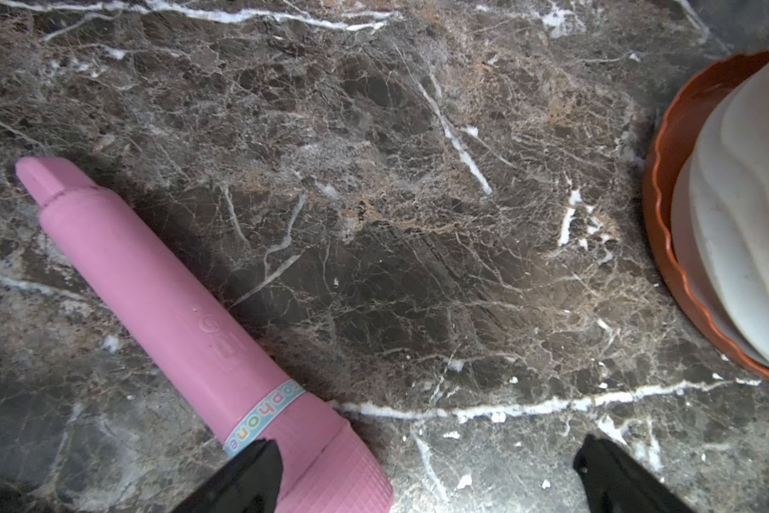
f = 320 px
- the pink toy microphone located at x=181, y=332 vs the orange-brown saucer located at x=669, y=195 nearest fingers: pink toy microphone
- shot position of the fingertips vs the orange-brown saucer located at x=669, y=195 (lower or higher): lower
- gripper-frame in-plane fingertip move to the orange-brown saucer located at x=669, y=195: right 16.0 cm, then up 3.7 cm
